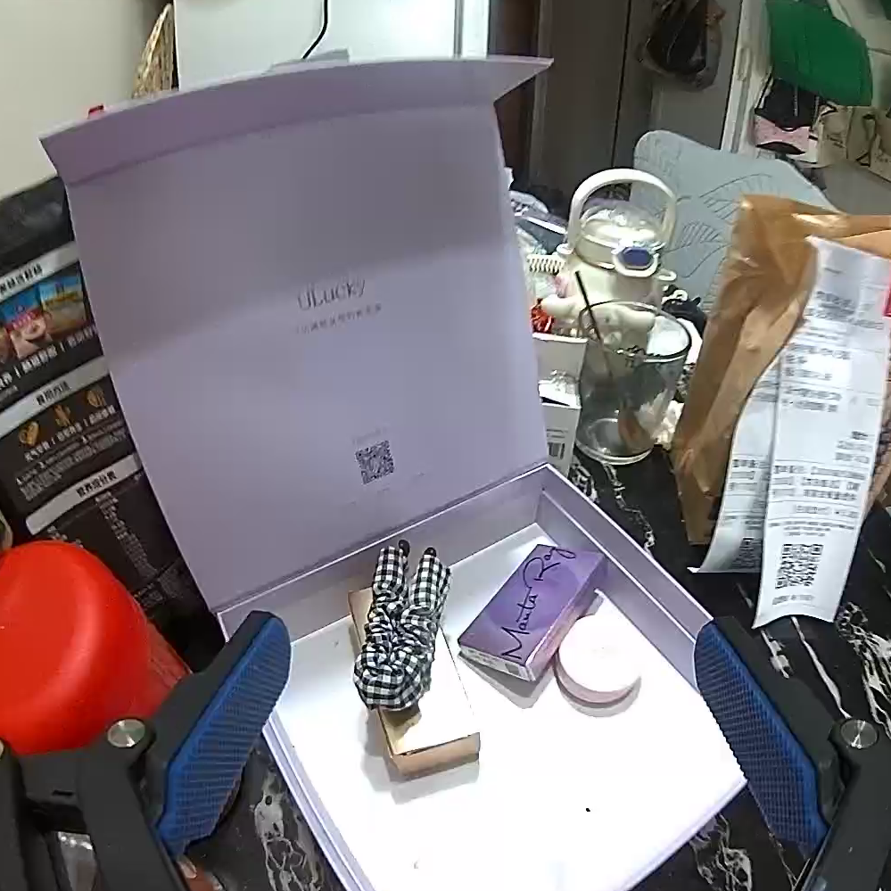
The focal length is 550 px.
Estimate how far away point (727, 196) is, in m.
0.66
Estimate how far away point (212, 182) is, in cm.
19.5
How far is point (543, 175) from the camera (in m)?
3.30
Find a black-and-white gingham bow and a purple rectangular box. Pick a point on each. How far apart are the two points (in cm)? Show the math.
Black-and-white gingham bow: at (402, 629), depth ≈ 25.2 cm
Purple rectangular box: at (522, 625), depth ≈ 29.0 cm
Offset across the image ≈ 6.0 cm
Depth offset = 29.0 - 25.2 = 3.8 cm
Straight-line distance = √(offset across the image² + depth offset²) = √(6.0² + 3.8²) = 7.1 cm
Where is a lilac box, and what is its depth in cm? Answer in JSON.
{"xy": [303, 271], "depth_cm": 23.1}
